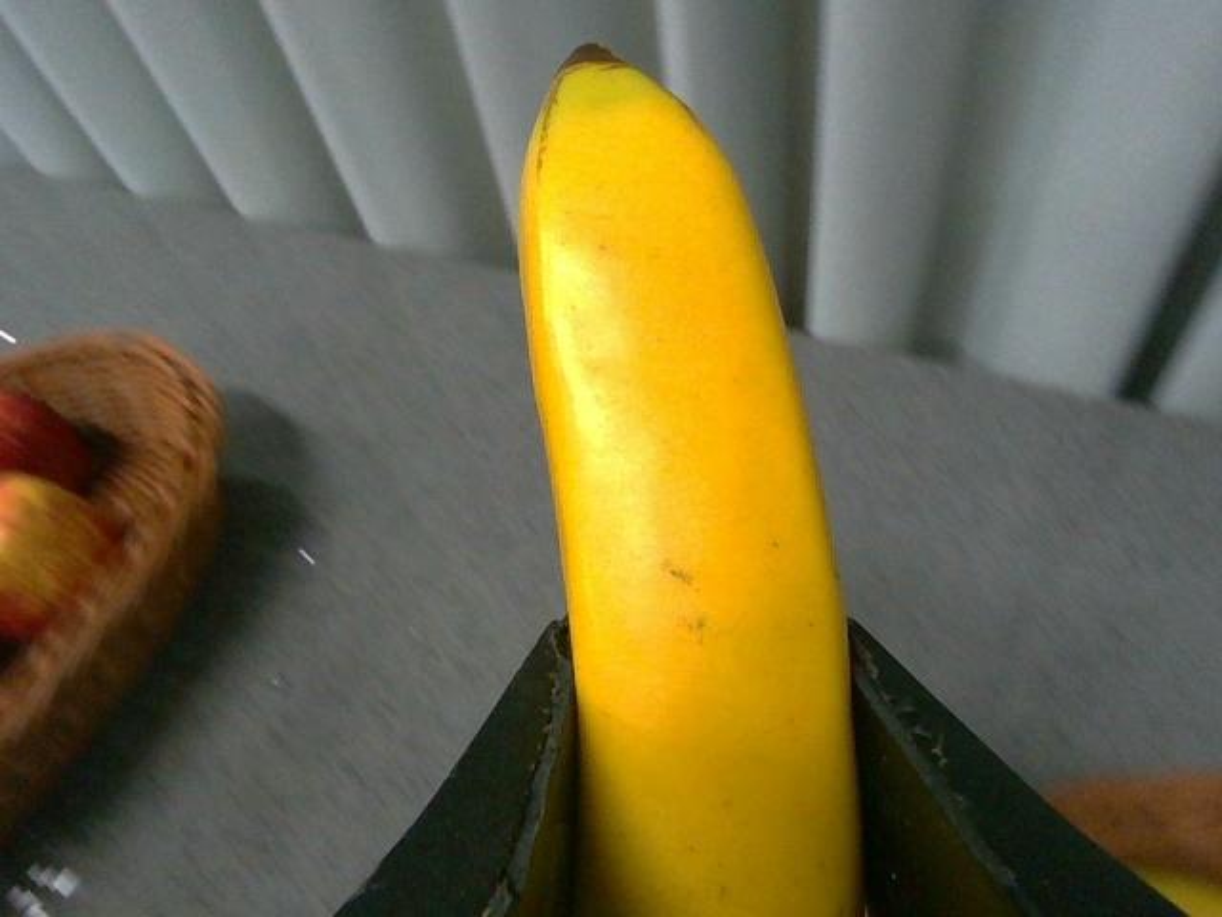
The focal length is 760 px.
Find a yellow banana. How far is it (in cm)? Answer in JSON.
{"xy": [678, 535], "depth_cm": 7.9}
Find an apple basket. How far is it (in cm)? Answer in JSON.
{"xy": [94, 554], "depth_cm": 35.9}
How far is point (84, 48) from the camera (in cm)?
52.6
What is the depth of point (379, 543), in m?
0.398
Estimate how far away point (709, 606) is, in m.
0.077
